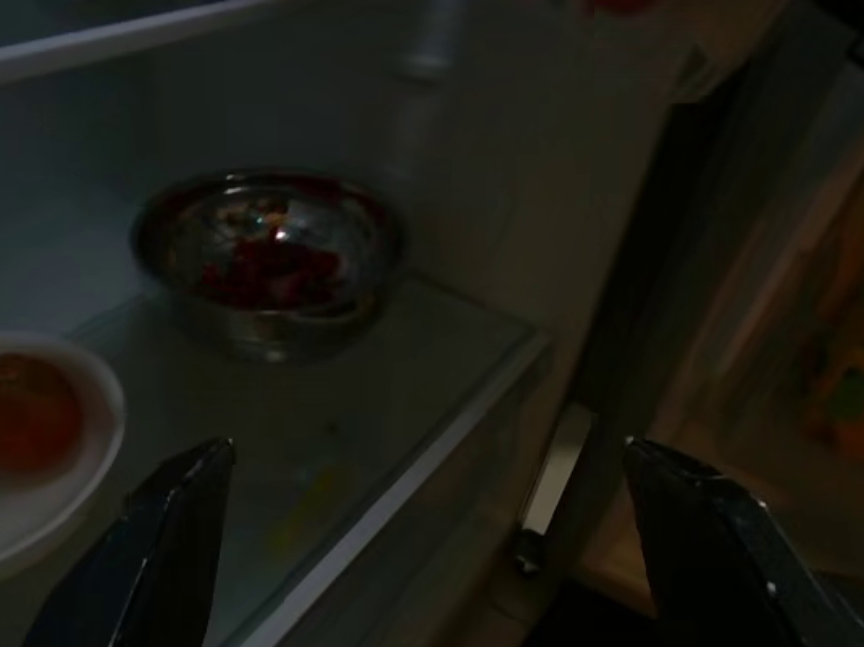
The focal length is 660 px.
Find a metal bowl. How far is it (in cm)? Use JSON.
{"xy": [196, 229], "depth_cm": 44.3}
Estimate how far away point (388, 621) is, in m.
0.502
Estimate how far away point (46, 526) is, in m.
0.288
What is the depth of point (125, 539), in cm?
7.6
